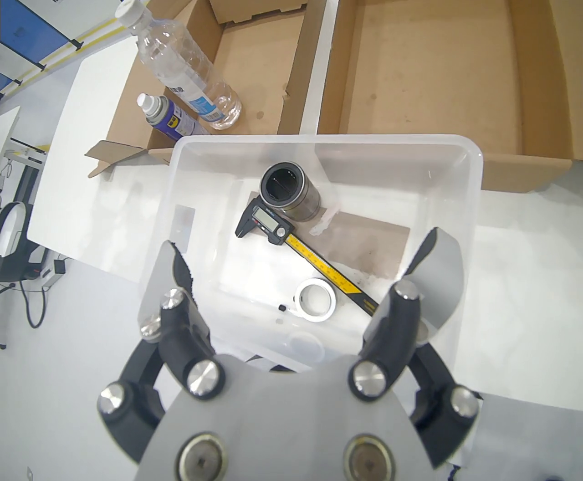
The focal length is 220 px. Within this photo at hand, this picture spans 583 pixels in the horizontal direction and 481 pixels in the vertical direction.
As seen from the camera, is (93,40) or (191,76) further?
(93,40)

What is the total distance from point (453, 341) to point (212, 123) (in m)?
0.384

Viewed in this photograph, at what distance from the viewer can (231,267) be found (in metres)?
0.313

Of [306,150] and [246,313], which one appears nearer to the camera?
[306,150]

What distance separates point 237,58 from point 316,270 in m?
0.387

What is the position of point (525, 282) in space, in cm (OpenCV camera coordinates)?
(22.9, 5.0, 19.6)

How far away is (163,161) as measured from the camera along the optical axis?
0.390 metres

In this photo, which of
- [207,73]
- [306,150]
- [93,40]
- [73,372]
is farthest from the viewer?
[93,40]

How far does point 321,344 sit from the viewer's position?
25.4cm

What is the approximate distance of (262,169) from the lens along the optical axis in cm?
28.6

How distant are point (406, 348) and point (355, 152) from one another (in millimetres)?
166

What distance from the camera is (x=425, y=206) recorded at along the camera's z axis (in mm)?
238

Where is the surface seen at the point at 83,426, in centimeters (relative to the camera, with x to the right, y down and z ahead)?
(-156.3, 146.9, 142.7)

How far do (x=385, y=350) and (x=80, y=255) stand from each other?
24.45 inches

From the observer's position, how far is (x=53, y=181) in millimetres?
554

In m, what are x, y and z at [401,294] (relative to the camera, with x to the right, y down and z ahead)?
(0.041, 0.023, 0.079)

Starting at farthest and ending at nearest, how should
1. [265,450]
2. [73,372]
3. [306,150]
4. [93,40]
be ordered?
1. [93,40]
2. [73,372]
3. [306,150]
4. [265,450]

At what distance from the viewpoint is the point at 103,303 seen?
154.1 cm

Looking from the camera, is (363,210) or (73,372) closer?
(363,210)

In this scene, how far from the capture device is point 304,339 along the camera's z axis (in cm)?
26.1

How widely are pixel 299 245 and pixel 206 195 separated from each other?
14.9 centimetres

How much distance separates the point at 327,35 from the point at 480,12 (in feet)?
0.667

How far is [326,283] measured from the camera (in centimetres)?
24.8
